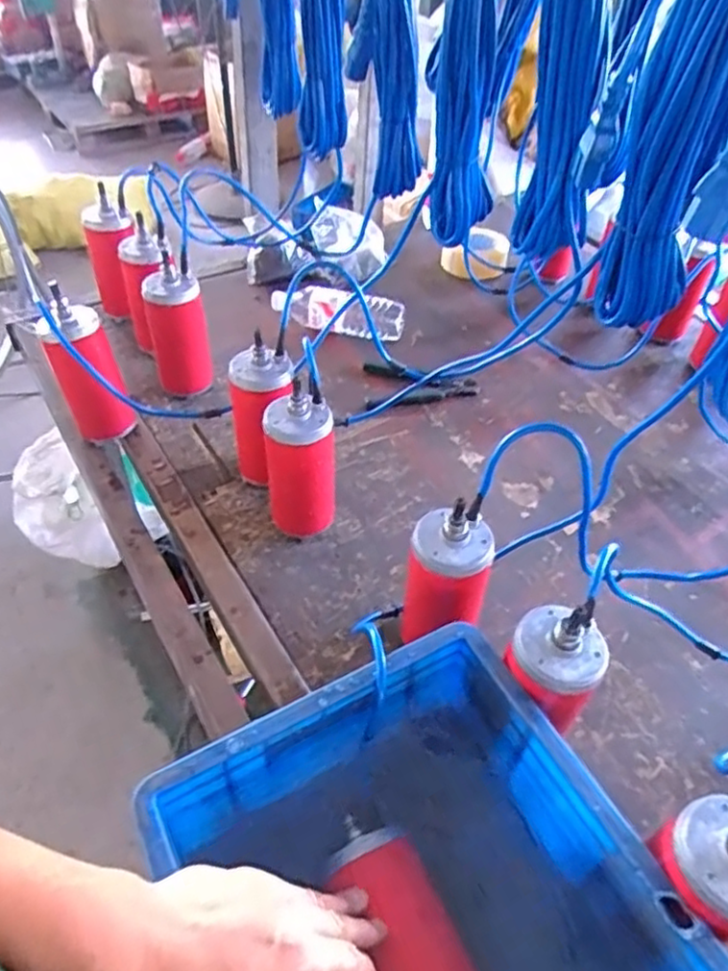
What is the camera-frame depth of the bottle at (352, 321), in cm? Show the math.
Edge pixels: (271, 300), (404, 323)
Actual span across the line of sight ≈ 22.5 cm
Apparent span = sqrt((404 - 271)^2 + (323 - 300)^2) = 135 px
Focal length ≈ 660 px
Depth = focal length * actual span / apparent span = 660 * 22.5 / 135 = 110.0 cm
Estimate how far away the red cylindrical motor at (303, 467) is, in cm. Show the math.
Edge pixels: (297, 377), (307, 537)
Actual span across the line of sight ≈ 18.4 cm
Apparent span = sqrt((307 - 297)^2 + (537 - 377)^2) = 160 px
Depth = focal length * actual span / apparent span = 660 * 18.4 / 160 = 75.9 cm
